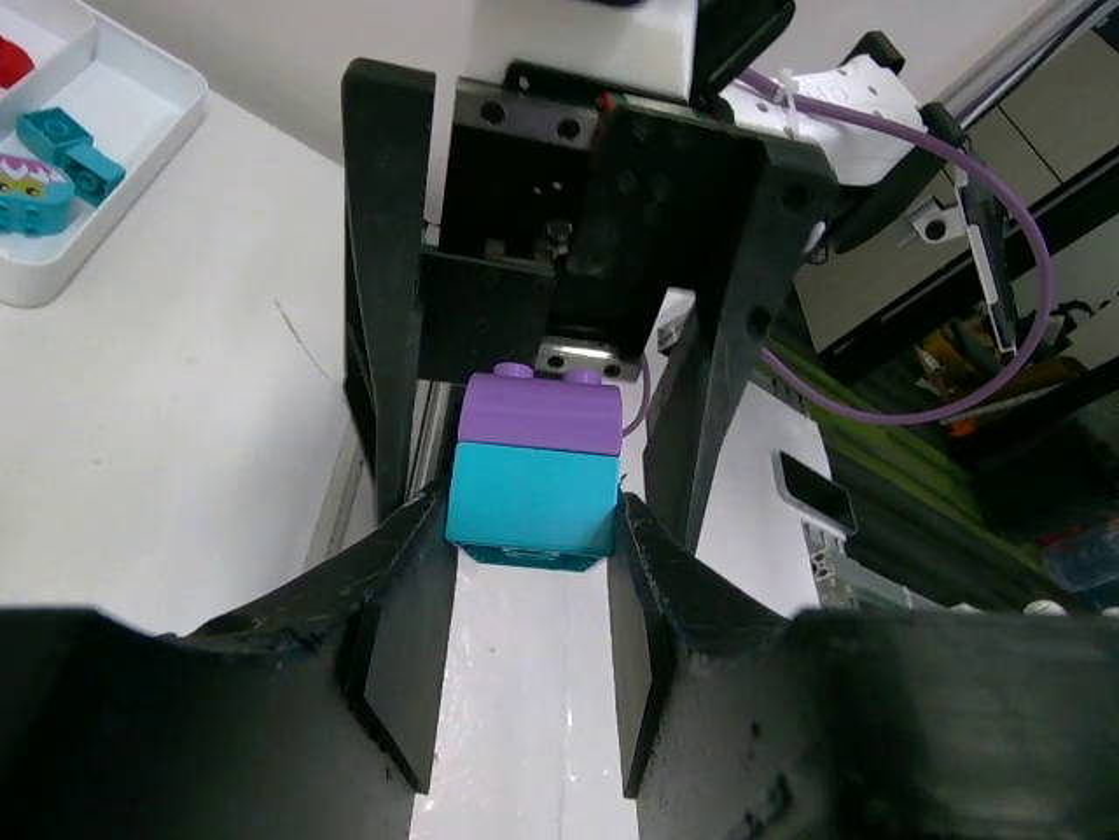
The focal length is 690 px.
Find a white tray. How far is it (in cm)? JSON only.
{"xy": [133, 95], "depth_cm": 57.1}
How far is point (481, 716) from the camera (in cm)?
7.5
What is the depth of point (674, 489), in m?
0.195
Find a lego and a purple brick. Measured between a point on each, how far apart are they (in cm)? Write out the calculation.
Lego: at (37, 193), depth ≈ 43.7 cm
Purple brick: at (511, 410), depth ≈ 13.6 cm
Gap in the image plane ≈ 35.8 cm
Depth gap = 43.7 - 13.6 = 30.1 cm
Straight-line distance = √(gap in the image plane² + depth gap²) = √(35.8² + 30.1²) = 46.8 cm
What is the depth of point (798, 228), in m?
0.178
